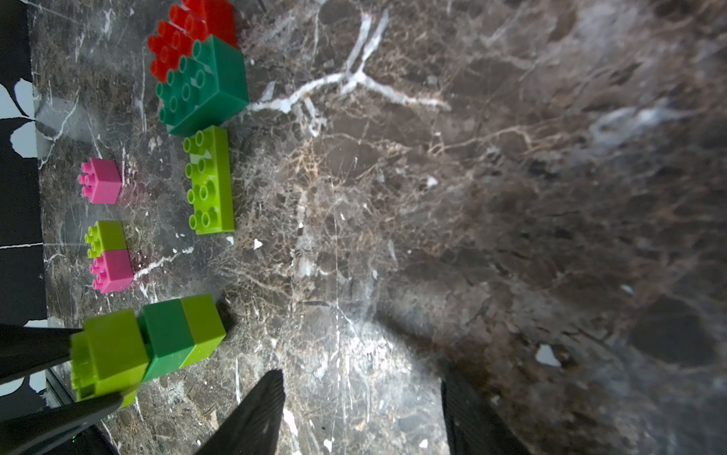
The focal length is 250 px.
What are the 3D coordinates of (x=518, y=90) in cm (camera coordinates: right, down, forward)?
(5.3, -4.5, 8.6)

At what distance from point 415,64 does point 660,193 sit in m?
0.087

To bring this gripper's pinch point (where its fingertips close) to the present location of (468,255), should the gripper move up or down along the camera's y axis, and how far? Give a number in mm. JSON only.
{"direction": "up", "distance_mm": 43}

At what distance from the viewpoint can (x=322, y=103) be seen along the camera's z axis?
0.128 metres

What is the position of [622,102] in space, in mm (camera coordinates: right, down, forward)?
(75, -35, 73)

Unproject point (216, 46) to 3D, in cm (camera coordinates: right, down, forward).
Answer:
(-8.2, -9.9, 14.5)

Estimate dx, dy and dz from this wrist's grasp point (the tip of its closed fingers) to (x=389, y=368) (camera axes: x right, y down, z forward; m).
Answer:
(0.013, 0.006, 0.020)

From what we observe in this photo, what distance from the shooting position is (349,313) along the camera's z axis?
126 millimetres

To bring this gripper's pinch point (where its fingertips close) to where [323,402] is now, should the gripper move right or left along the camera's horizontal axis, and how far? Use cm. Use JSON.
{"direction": "left", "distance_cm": 2.0}

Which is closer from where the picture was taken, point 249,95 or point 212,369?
point 249,95

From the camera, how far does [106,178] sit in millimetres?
260

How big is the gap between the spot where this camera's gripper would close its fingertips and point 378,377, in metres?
0.027

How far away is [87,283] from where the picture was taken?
0.350 m

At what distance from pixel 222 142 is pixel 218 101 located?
0.025 m

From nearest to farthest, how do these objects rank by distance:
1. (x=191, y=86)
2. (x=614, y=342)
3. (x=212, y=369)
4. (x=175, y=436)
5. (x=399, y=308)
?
(x=614, y=342)
(x=399, y=308)
(x=191, y=86)
(x=212, y=369)
(x=175, y=436)

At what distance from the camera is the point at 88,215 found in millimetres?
334

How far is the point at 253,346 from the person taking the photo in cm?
16.6

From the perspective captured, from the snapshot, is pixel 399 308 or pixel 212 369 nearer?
pixel 399 308

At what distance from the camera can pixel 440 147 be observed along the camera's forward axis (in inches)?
3.92

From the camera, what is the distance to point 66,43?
0.348 m

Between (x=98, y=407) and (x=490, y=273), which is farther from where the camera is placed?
(x=98, y=407)

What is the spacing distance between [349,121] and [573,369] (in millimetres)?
123

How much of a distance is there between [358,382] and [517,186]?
106 millimetres

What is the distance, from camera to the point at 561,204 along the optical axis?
8.1 centimetres

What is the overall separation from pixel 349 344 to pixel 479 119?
107mm

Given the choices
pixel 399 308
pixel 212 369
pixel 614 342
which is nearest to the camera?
pixel 614 342

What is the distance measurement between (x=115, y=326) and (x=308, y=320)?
0.101 meters
